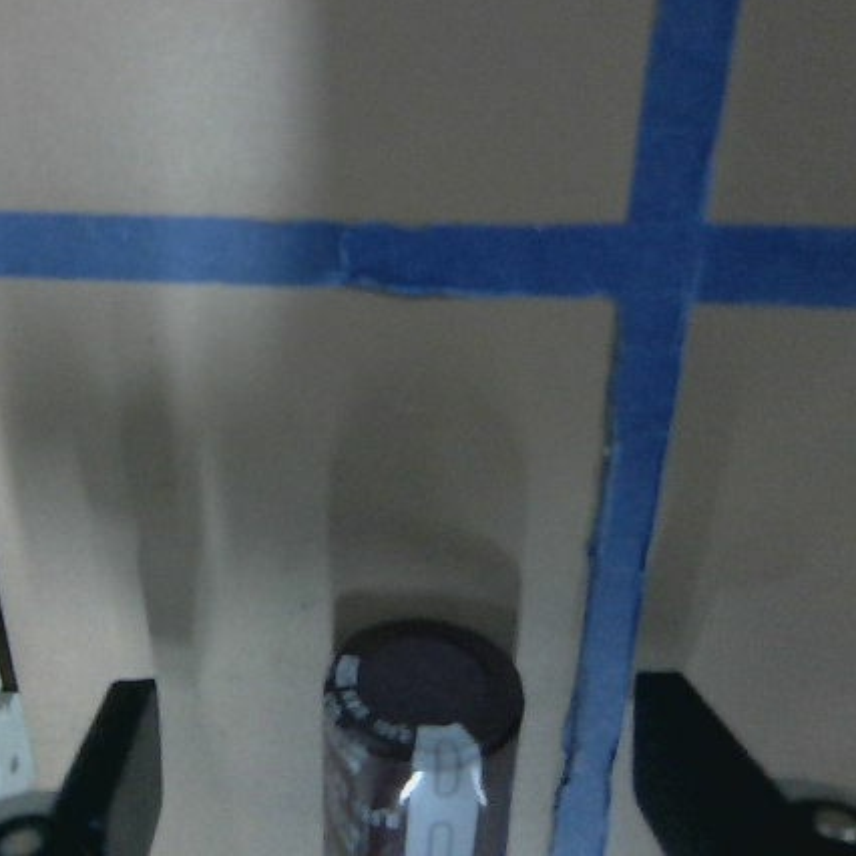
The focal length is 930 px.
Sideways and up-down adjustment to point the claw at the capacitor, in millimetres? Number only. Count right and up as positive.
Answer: 3, 13
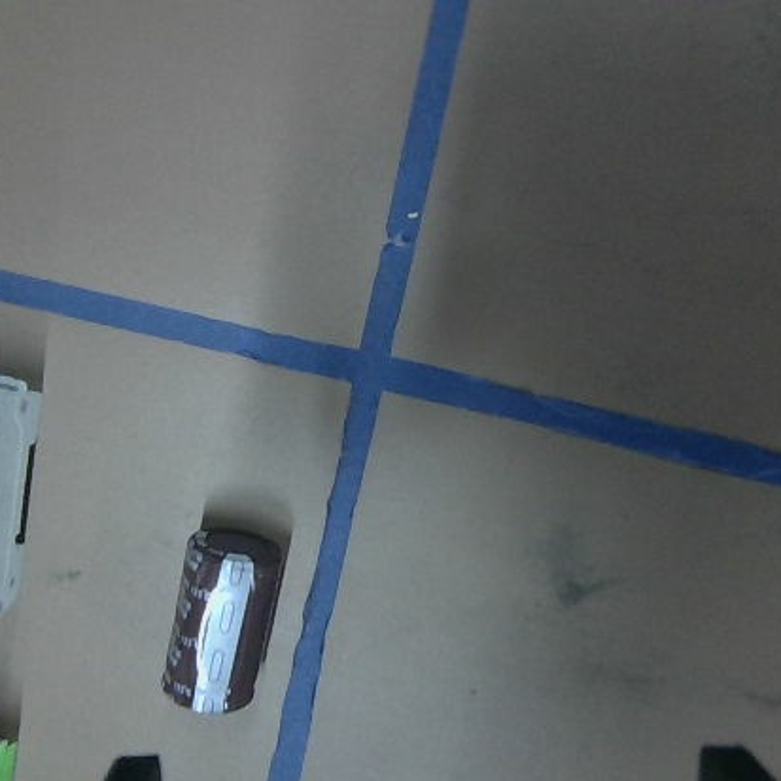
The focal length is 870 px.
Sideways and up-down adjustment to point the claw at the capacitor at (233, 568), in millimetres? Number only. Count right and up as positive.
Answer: -49, 13
